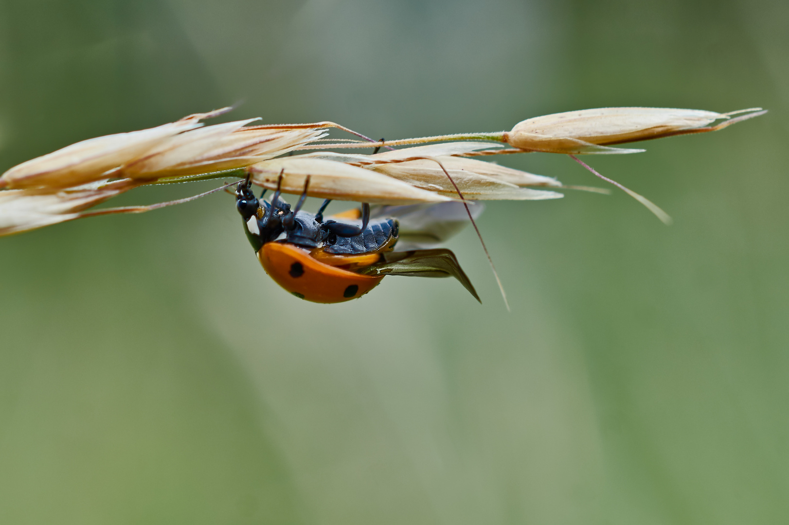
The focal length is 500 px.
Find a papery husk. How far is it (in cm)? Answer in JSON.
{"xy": [612, 129], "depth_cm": 2.0}
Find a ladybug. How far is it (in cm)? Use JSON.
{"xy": [333, 248], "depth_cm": 2.6}
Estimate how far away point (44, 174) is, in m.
0.02
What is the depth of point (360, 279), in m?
0.02
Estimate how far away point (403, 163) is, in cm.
2.1
